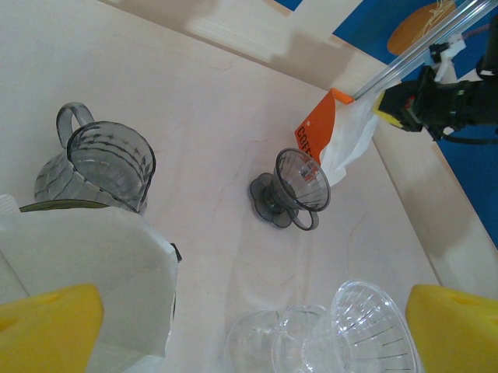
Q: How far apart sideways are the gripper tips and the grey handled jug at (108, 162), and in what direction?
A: 156 millimeters left, approximately.
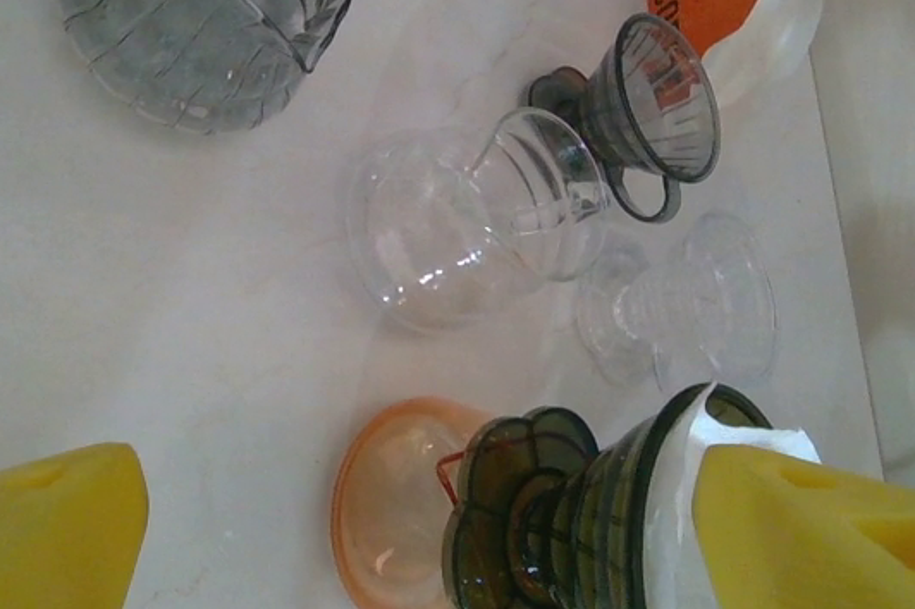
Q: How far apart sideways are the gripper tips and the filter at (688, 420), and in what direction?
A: 73 millimeters right, approximately.
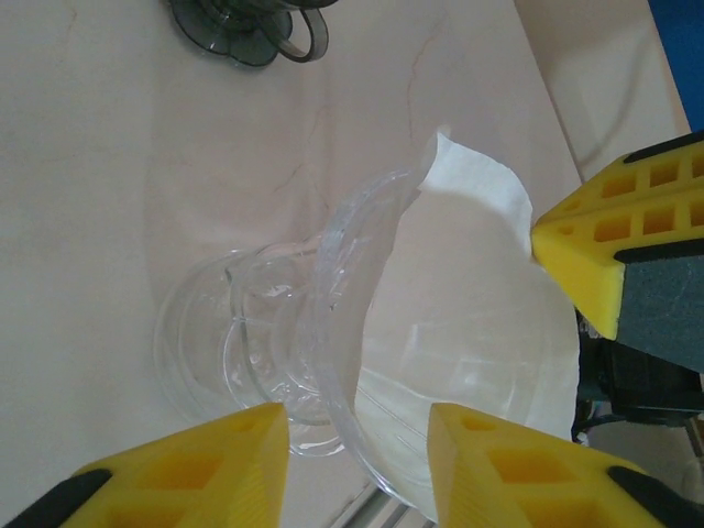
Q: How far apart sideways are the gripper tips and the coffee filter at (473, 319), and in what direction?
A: 42 millimeters right, approximately.
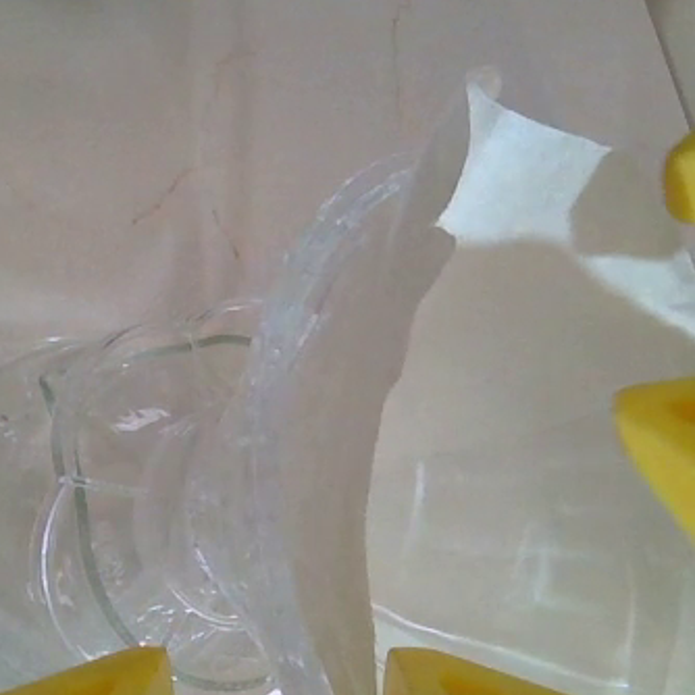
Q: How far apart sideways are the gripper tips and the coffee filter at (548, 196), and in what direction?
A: 40 millimeters right, approximately.
